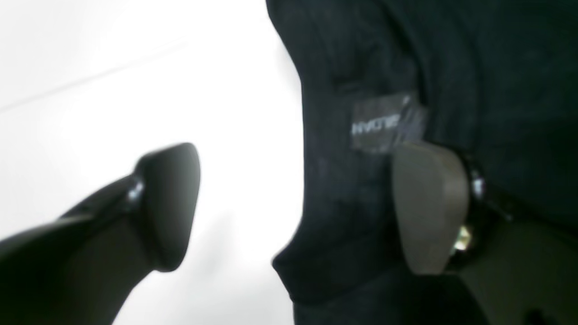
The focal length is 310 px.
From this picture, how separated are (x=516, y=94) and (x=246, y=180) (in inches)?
6.50

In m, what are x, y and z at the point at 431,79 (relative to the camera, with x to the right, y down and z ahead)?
(0.077, -0.045, 0.162)

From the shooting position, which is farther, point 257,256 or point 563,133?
point 257,256

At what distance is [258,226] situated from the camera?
21.2cm

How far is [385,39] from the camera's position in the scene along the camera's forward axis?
16.5 cm

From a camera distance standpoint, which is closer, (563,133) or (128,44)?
(563,133)

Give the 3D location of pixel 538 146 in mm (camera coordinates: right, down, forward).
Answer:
(124, -8, 145)

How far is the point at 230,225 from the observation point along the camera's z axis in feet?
0.73

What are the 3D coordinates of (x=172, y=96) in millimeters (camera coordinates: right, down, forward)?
(-87, -49, 234)

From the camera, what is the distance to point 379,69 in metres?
0.17

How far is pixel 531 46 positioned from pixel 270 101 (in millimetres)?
144

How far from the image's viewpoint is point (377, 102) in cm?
17.0

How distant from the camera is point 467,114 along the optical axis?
0.16 meters

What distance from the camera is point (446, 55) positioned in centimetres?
15.9

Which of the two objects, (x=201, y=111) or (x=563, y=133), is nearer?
(x=563, y=133)

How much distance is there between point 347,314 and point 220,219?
107 millimetres

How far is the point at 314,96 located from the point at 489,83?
0.307ft

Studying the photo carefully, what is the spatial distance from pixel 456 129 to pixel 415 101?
26mm

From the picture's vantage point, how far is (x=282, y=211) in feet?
0.67

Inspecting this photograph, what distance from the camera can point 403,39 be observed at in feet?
0.54

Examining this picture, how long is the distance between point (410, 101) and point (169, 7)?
0.603 ft
